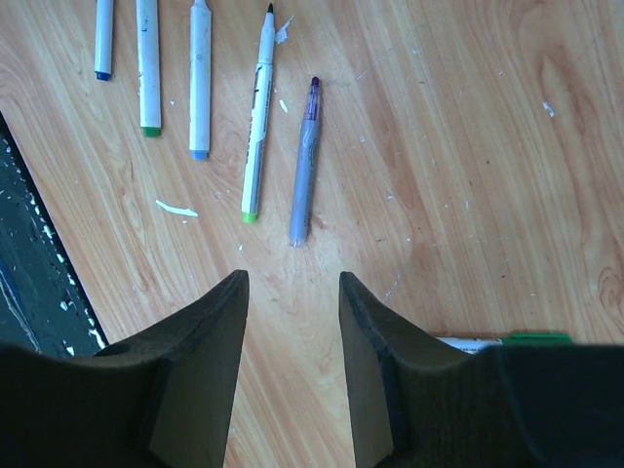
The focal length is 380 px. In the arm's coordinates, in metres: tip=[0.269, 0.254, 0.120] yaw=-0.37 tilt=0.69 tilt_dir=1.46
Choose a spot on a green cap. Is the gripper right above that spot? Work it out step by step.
Green cap: pixel (152, 132)
Spot straight below the gripper: (332, 230)
Gap right in the image ~ -0.123 m
Gap up in the image ~ 0.064 m
Image right, in the arm's axes = (cos(yaw), sin(yaw)) = (cos(-0.37), sin(-0.37)) = (0.932, -0.362)
Image up, in the arm's axes = (-sin(yaw), cos(yaw)) = (0.362, 0.932)
Move = gap right * image right + gap up * image up = -0.123 * (0.932, -0.362) + 0.064 * (0.362, 0.932) = (-0.091, 0.104) m
New position = tip + move = (0.269, 0.254) + (-0.091, 0.104) = (0.178, 0.358) m
Distance to move = sqrt((-0.091)**2 + 0.104**2) = 0.138 m
Lined up (within 0.02 m)? 0.138 >= 0.02, so no
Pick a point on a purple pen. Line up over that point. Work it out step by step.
Purple pen: pixel (310, 126)
Spot straight below the gripper: (332, 230)
Gap right in the image ~ -0.013 m
Gap up in the image ~ 0.066 m
Image right, in the arm's axes = (cos(yaw), sin(yaw)) = (cos(-0.37), sin(-0.37)) = (0.932, -0.362)
Image up, in the arm's axes = (-sin(yaw), cos(yaw)) = (0.362, 0.932)
Move = gap right * image right + gap up * image up = -0.013 * (0.932, -0.362) + 0.066 * (0.362, 0.932) = (0.012, 0.066) m
New position = tip + move = (0.269, 0.254) + (0.012, 0.066) = (0.281, 0.320) m
Distance to move = sqrt(0.012**2 + 0.066**2) = 0.067 m
Already lined up (within 0.02 m)? 0.067 >= 0.02, so no
